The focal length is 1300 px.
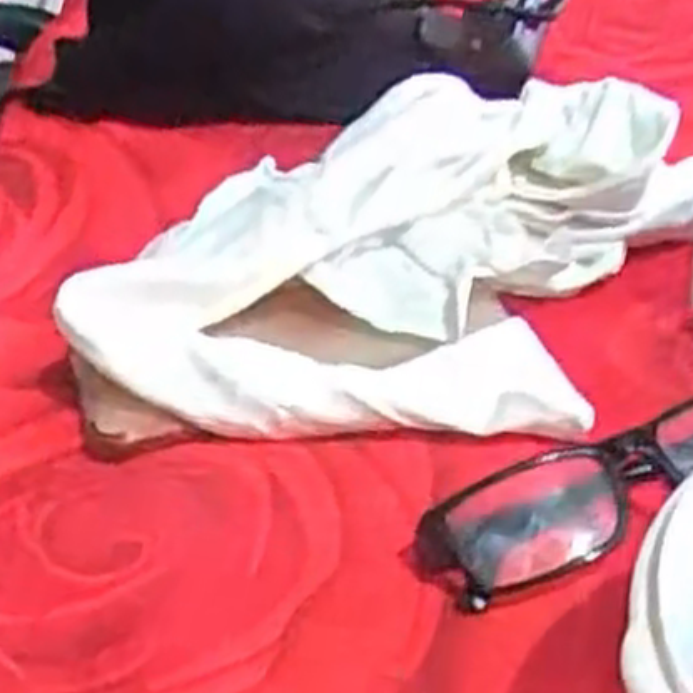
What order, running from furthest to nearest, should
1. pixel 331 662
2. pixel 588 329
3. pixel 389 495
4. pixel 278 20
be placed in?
pixel 278 20, pixel 588 329, pixel 389 495, pixel 331 662

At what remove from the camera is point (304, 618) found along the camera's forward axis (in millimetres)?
389

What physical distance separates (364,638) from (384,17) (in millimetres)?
404

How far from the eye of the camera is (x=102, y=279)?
478 millimetres

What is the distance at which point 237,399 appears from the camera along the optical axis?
45.8 cm

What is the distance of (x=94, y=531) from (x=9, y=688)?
2.65 inches

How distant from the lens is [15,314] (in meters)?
0.560

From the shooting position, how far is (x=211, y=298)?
491mm

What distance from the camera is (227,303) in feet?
1.630

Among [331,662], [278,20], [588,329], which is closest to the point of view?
[331,662]

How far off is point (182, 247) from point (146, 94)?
0.262 m

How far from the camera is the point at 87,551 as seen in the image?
41.6 cm

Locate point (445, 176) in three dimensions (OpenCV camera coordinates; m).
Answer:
(0.038, -0.066, 0.511)

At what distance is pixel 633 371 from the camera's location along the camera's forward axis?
49.6 centimetres

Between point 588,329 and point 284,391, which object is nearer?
point 284,391

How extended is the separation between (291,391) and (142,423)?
5.4 centimetres

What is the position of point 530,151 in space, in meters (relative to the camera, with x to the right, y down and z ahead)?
(0.073, -0.078, 0.523)

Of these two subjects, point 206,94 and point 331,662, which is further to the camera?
point 206,94

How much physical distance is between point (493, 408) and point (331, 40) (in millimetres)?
311

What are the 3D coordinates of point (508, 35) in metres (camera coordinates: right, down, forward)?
(0.084, -0.161, 0.685)

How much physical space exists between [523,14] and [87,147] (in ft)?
0.790

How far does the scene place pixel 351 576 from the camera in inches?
15.83
